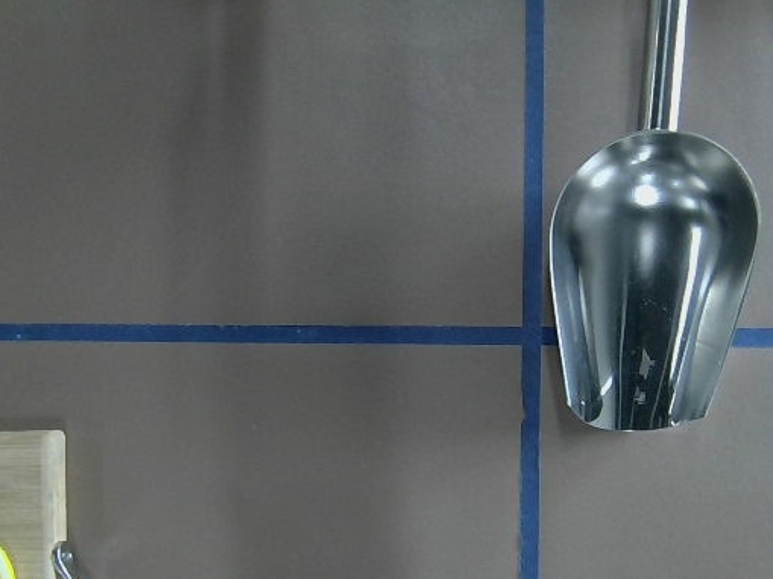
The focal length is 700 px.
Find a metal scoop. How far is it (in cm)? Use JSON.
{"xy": [653, 222], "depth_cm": 34.5}
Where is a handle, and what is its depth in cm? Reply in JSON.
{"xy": [664, 20], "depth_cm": 37.5}
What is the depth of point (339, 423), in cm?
39.0
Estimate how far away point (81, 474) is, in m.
0.40
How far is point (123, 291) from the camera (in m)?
0.40
